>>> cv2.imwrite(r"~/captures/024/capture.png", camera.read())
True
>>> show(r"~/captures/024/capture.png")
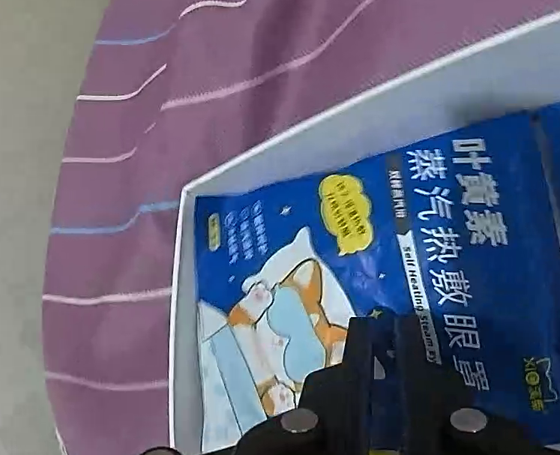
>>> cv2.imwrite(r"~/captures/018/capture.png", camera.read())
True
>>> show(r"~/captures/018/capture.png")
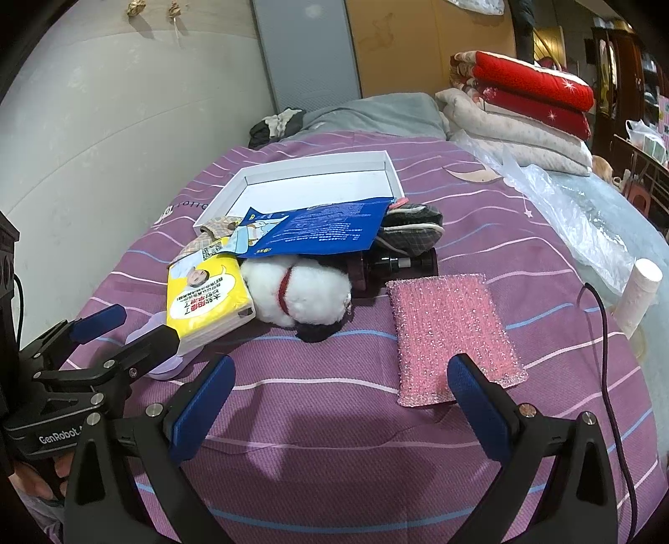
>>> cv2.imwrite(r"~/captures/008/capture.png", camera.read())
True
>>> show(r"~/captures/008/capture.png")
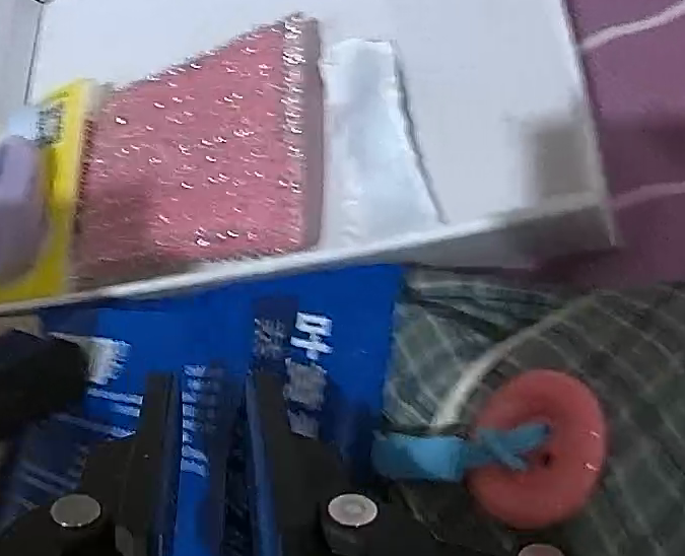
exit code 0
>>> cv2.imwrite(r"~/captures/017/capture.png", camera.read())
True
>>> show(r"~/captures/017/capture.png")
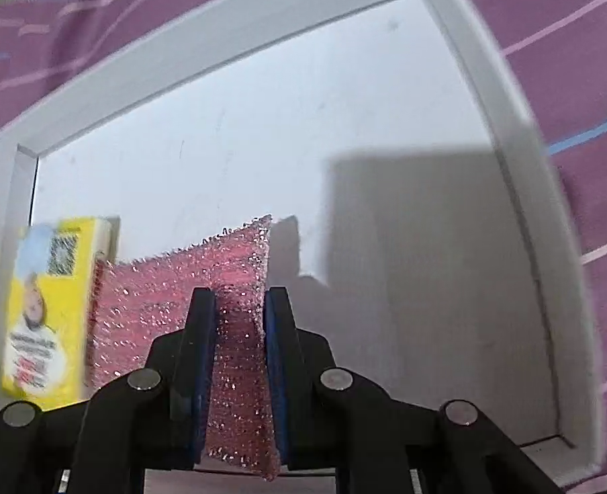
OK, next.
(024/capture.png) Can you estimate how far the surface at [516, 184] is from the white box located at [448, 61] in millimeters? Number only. 36
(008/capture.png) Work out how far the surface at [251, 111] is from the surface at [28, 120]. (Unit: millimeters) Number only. 129
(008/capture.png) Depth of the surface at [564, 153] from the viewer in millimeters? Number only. 150
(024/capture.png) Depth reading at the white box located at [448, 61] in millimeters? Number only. 95
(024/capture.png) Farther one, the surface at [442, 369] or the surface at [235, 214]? surface at [235, 214]
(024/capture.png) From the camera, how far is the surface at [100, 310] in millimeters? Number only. 207
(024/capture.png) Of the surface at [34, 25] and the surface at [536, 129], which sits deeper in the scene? surface at [34, 25]
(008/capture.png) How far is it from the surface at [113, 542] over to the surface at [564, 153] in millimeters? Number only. 133
